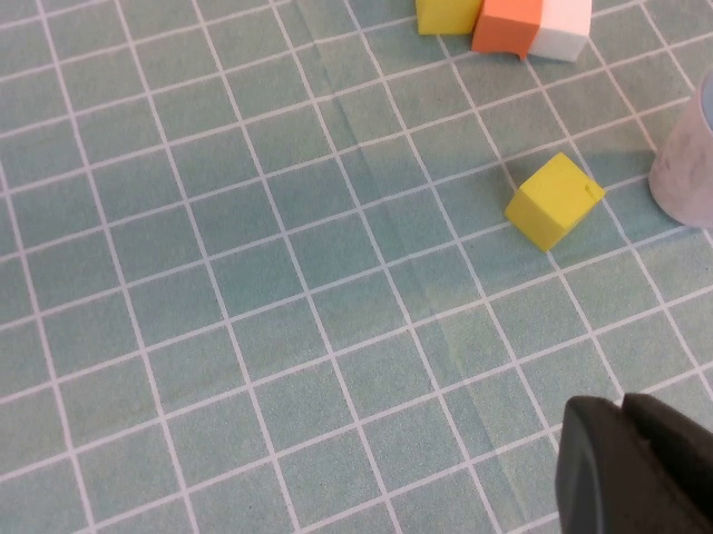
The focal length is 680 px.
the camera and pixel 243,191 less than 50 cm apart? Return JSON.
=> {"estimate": true}
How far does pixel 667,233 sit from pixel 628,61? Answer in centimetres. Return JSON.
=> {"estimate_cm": 12.6}
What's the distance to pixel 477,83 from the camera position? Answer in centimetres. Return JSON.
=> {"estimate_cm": 44.4}
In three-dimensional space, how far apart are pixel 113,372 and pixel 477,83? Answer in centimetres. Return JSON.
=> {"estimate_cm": 28.5}
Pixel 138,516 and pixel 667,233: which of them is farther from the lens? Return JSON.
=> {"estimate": "pixel 667,233"}
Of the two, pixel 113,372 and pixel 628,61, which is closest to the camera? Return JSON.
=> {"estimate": "pixel 113,372"}
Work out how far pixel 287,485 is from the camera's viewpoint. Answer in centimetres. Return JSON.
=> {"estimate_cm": 35.2}
